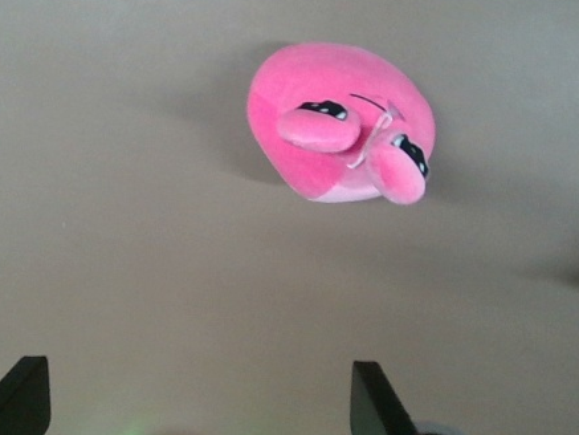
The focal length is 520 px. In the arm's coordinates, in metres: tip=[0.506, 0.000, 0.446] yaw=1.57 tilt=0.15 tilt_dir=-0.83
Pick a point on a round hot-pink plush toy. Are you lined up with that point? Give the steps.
Round hot-pink plush toy: pixel (342, 122)
Going straight down, the gripper lands at: (266, 180)
Gap right in the picture ≈ 0.066 m
Gap up in the picture ≈ 0.073 m
Picture right, in the arm's axes = (cos(yaw), sin(yaw)) = (cos(1.57), sin(1.57)) = (0.001, 1.000)
Picture up, in the arm's axes = (-sin(yaw), cos(yaw)) = (-1.000, 0.001)
Move = gap right × picture right + gap up × picture up = 0.066 × (0.001, 1.000) + 0.073 × (-1.000, 0.001) = (-0.073, 0.066) m
Target = tip + move = (0.506, 0.000) + (-0.073, 0.066) = (0.433, 0.066) m
Length of the move = √((-0.073)² + 0.066²) = 0.098 m
Lined up (within 0.02 m)? 0.098 ≥ 0.02, so no
